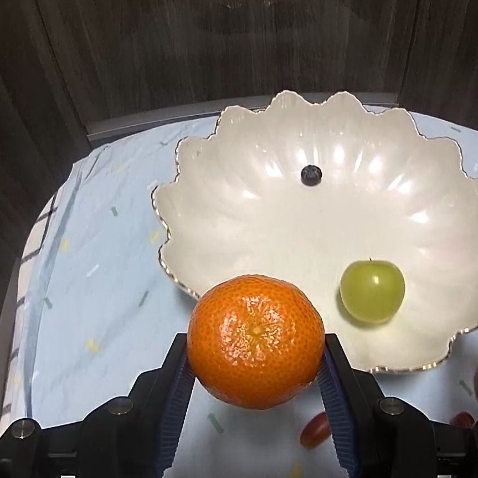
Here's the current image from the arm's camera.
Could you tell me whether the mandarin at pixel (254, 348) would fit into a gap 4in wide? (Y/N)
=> Y
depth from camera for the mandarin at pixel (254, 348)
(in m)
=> About 0.094m
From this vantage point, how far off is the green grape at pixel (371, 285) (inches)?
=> About 8.8in
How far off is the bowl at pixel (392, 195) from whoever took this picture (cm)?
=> About 32.3cm
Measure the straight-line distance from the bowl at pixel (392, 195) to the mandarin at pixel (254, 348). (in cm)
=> About 28.2cm
